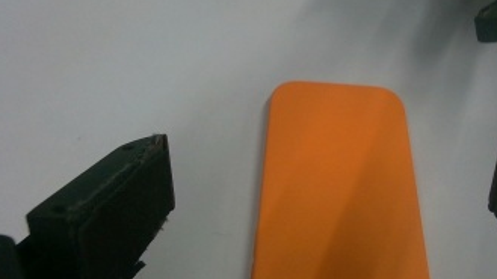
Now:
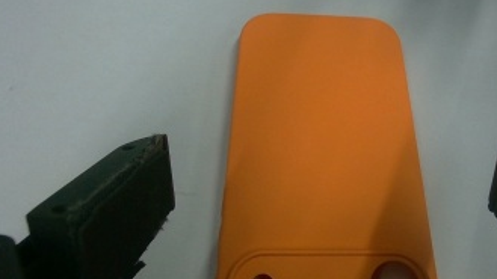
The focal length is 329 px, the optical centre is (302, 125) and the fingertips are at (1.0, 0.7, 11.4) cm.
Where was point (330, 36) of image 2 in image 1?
[345, 102]
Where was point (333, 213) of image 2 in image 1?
[348, 255]
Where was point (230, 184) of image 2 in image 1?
[261, 227]
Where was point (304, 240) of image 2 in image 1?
[323, 278]
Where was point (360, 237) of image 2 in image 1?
[371, 277]
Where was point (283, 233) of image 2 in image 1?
[305, 271]
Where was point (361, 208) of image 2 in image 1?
[372, 252]
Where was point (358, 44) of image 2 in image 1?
[368, 109]
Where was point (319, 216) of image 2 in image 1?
[336, 257]
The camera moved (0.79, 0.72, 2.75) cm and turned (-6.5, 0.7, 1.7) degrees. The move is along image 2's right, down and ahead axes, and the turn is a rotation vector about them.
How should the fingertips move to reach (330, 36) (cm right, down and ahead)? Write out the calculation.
Match in image 1: (345, 102)
Lens distortion: small
Without the rotation = (345, 102) rotated by (6.5, -0.7, -1.7) degrees = (340, 63)
Parallax in y = 63 - 36 = 27 px
Pixels from centre = 63 - 125 = -62 px
Depth = (focal length * move down - pixels from centre * move ahead) / parallax = (329 * 0.72 - (-62) * 2.75) / 27 = (236.88 - (-170.5)) / 27 = 407.38 / 27 = 15.1 cm
Right of the camera = (x - centre x) * depth / focal length = (330 - 302) * 15.1 / 329 = 1.3 cm
Down from the camera = (y - centre y) * depth / focal length = (36 - 125) * 15.1 / 329 = -4.1 cm
Offset = (right, down, depth) - fingertips = (1.3, -4.1, 15.1) - (1.0, 0.7, 11.4) = (0.3, -4.8, 3.7) cm
Between the fingers? no
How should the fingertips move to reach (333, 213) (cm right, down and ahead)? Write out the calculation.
Match in image 1: (348, 255)
Lens distortion: small, but the parallax is too slight for a reliable depth
Depth ≈ 11.6 cm
Right of the camera = (x - centre x) * depth / focal length = (333 - 302) * 11.6 / 329 = 1.1 cm
Down from the camera = (y - centre y) * depth / focal length = (213 - 125) * 11.6 / 329 = 3.1 cm
Offset = (right, down, depth) - fingertips = (1.1, 3.1, 11.6) - (1.0, 0.7, 11.4) = (0.1, 2.4, 0.2) cm
Between the fingers? no
